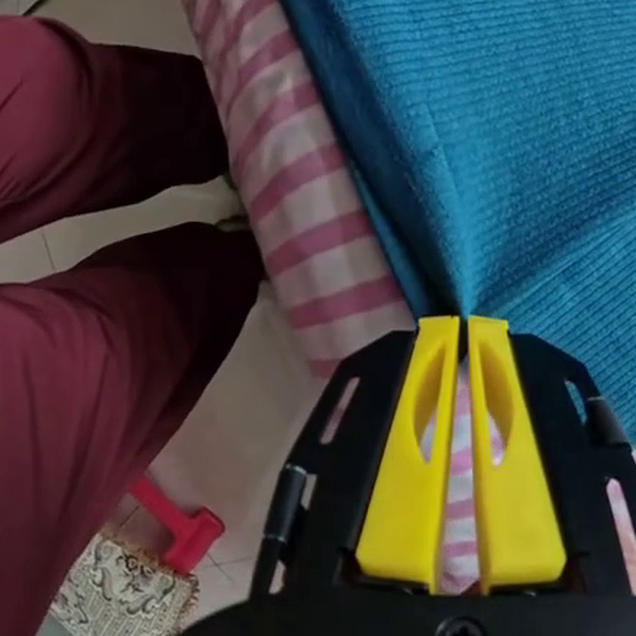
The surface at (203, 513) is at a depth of eighty-nine centimetres.
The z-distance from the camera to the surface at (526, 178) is sixteen centimetres.
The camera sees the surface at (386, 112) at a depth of sixteen centimetres.
